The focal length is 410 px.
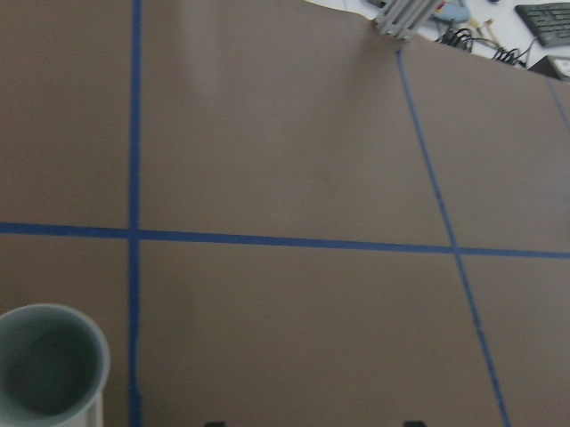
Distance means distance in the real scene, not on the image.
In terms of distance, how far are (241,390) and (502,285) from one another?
0.315 m

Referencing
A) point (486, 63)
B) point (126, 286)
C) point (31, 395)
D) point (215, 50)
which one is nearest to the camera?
point (31, 395)

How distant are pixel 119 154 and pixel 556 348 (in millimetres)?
508

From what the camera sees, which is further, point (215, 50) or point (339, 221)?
point (215, 50)

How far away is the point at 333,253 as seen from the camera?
1.375ft

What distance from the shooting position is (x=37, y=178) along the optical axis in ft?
1.183

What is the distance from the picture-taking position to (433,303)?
432 millimetres

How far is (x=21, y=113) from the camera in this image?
37.7 centimetres

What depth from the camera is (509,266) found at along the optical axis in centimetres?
48.1

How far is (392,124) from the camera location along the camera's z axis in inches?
19.99

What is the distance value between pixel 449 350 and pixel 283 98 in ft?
1.060

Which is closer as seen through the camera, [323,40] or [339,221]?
[339,221]

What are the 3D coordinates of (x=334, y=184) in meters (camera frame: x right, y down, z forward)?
(0.053, -0.034, 0.449)

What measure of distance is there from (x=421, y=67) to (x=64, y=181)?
463mm

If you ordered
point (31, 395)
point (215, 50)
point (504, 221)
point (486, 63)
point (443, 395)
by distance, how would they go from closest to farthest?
point (31, 395) → point (443, 395) → point (215, 50) → point (504, 221) → point (486, 63)

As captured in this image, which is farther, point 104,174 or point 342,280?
point 342,280

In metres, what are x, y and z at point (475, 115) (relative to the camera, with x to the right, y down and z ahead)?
(0.256, -0.136, 0.560)

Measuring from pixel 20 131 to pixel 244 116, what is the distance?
0.211 metres

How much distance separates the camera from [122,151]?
0.392m

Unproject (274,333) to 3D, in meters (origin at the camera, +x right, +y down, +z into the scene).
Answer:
(-0.010, 0.105, 0.371)

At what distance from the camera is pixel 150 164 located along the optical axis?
0.396 metres

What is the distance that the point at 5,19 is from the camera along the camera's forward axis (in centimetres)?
40.7

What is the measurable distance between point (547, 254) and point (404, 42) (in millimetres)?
335
